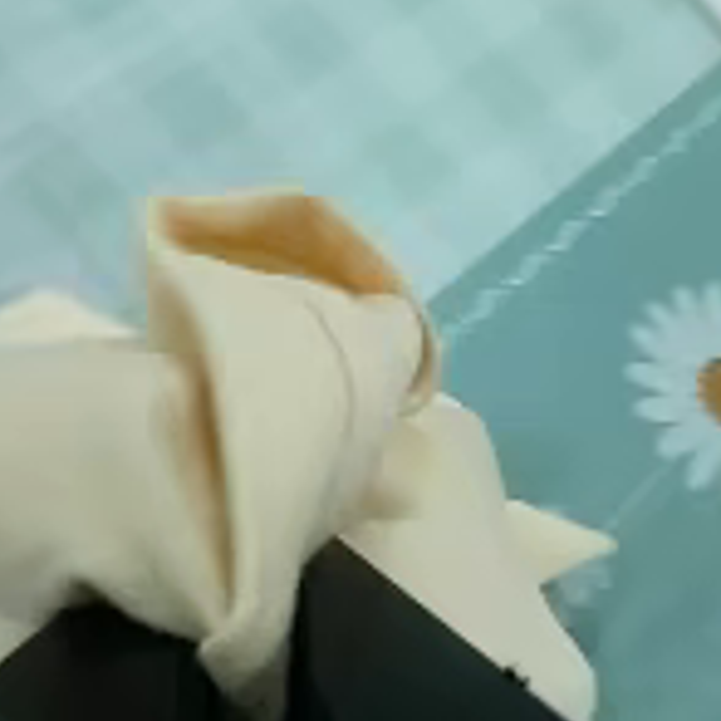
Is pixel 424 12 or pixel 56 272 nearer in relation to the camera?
pixel 56 272

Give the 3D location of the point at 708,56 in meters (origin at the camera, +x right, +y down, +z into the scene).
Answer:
(0.197, -0.173, 0.689)

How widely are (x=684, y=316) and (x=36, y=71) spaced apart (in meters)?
0.342

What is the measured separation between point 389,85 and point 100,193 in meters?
0.166

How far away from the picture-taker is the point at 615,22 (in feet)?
2.191

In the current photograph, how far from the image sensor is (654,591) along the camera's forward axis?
555 millimetres

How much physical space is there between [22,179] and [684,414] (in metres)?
0.337

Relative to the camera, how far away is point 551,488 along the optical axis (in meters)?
0.550

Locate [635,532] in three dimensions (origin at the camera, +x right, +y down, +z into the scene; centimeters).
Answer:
(12.8, 8.0, 56.1)

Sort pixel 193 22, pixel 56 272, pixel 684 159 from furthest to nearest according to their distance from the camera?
pixel 684 159 > pixel 193 22 > pixel 56 272

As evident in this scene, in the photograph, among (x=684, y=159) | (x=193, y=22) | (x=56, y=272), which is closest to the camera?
(x=56, y=272)

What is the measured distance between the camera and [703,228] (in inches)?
25.35

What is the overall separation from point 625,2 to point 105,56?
1.012ft

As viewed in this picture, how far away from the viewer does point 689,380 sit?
1.987 ft

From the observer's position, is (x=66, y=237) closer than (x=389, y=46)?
Yes

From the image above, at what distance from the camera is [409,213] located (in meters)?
0.568

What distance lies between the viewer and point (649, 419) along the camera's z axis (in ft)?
1.926

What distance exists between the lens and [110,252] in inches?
19.55

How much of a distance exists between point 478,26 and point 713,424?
23.8 centimetres

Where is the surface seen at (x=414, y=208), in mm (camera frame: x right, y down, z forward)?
(26, -73, 571)

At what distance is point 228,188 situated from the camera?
1.752 feet

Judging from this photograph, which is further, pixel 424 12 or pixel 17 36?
pixel 424 12

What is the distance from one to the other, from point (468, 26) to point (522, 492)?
249 mm
